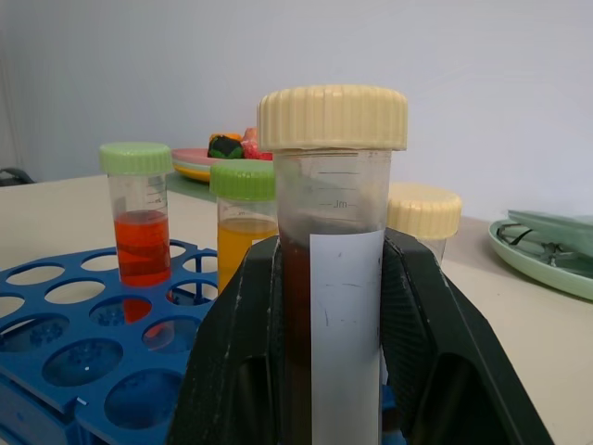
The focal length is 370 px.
I'd like to know the distance between the cream-capped brown tube at (336, 240) and the surface at (285, 201). Tell me briefly.
It's about 15 mm.
Does the cream-capped brown tube at (336, 240) fall at a range of less than 50 mm from the camera?
No.
Compute the depth of the surface at (168, 171) in camera coordinates. Tell me briefly.
Close to 198 mm.
Estimate depth: the surface at (449, 311). Tell me briefly.
62 mm from the camera.
How far does the camera sit from the surface at (330, 215)? Tell me briefly.
About 74 mm.
Is the surface at (343, 144) in excess of 36 mm from the lens?
Yes.
Estimate how far from the lens the surface at (285, 201) is. Tell me briefly.
It's roughly 80 mm from the lens.
